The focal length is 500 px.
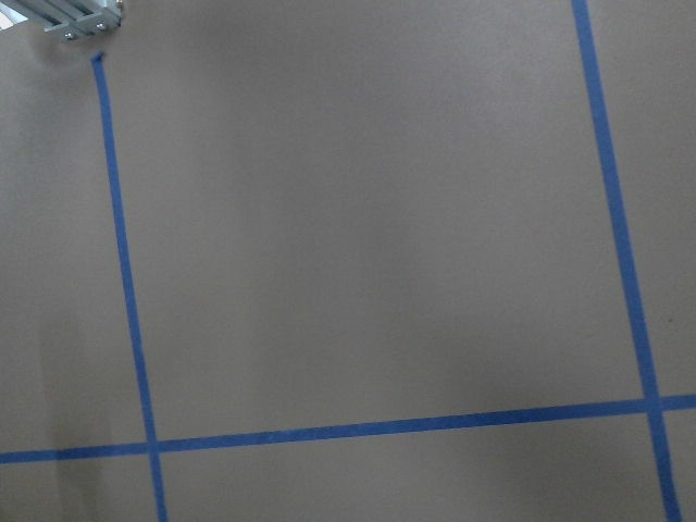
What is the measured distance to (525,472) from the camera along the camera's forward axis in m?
0.366

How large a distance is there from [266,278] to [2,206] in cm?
27.1

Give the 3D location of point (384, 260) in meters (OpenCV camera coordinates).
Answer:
(0.028, 0.001, 0.392)

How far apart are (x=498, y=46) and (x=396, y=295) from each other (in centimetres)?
20.4

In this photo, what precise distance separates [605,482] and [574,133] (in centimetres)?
25.1

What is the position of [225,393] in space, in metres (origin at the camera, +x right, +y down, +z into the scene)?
(-0.102, 0.111, 0.417)

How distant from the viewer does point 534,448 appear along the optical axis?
365 millimetres

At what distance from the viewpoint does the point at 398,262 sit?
1.277 feet

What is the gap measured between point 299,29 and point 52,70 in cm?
23.8

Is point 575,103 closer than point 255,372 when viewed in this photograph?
Yes

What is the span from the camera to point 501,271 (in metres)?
0.373

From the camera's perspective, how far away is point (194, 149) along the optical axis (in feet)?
1.405

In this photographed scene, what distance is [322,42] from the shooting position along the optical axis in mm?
407

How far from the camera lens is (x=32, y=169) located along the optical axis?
0.462m

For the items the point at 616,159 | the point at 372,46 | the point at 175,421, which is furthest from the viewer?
the point at 175,421

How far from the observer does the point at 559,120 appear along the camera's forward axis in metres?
0.367

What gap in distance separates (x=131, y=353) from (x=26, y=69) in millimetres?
285

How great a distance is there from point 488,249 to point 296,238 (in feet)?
0.496

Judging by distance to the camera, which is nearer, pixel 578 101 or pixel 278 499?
pixel 578 101

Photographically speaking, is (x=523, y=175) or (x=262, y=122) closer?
(x=523, y=175)

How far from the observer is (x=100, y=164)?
44.7 cm

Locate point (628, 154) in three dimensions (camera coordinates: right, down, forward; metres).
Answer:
(0.199, -0.074, 0.357)

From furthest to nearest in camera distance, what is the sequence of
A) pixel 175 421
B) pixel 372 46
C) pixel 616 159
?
pixel 175 421 → pixel 372 46 → pixel 616 159
